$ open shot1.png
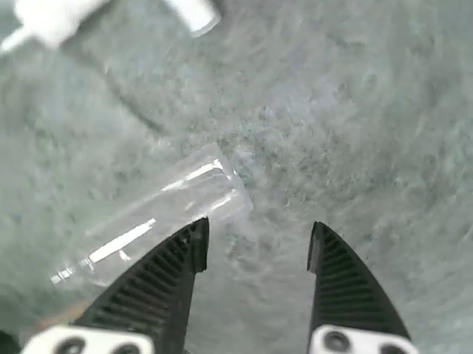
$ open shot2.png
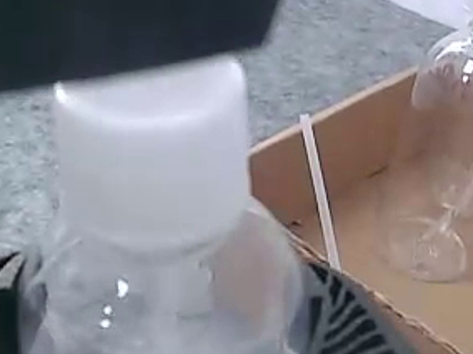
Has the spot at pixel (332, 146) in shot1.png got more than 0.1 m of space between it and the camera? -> yes
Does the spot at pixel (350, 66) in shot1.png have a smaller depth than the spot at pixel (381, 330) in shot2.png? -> no
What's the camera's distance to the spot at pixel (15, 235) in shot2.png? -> 0.297 m
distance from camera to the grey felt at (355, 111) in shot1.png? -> 0.198 m
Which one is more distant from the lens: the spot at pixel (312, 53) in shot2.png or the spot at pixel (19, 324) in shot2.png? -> the spot at pixel (312, 53) in shot2.png
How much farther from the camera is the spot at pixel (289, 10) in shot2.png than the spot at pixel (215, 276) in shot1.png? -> 0.275 m
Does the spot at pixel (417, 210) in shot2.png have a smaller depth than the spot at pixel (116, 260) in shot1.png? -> no
